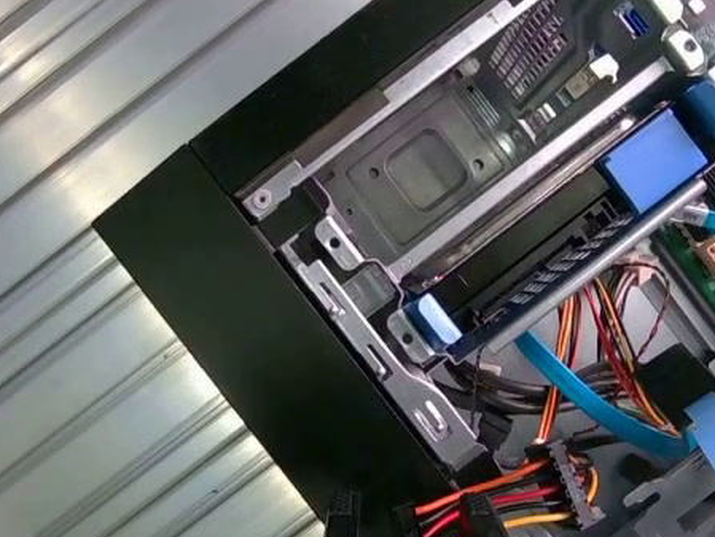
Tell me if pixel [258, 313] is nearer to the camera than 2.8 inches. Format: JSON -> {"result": false}
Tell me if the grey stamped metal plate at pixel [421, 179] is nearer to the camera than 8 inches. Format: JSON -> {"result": false}
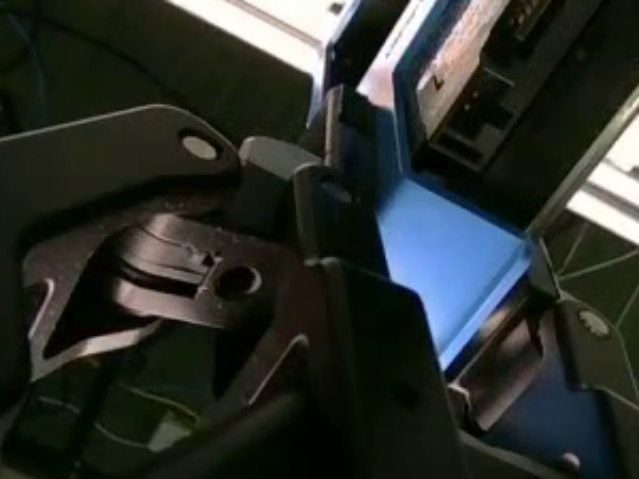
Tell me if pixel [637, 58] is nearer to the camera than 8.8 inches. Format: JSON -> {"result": true}
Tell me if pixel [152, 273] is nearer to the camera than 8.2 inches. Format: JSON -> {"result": true}
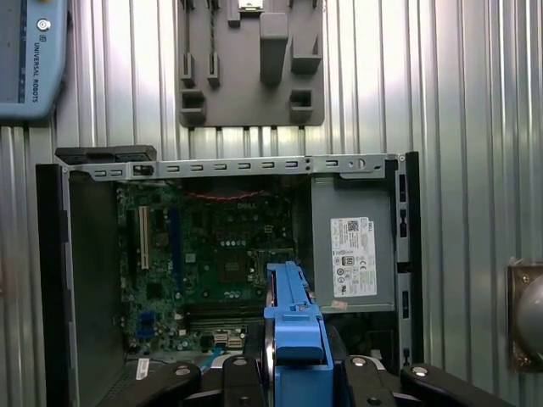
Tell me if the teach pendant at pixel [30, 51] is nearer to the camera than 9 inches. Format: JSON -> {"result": false}
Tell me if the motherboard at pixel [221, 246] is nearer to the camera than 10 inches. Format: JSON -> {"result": false}
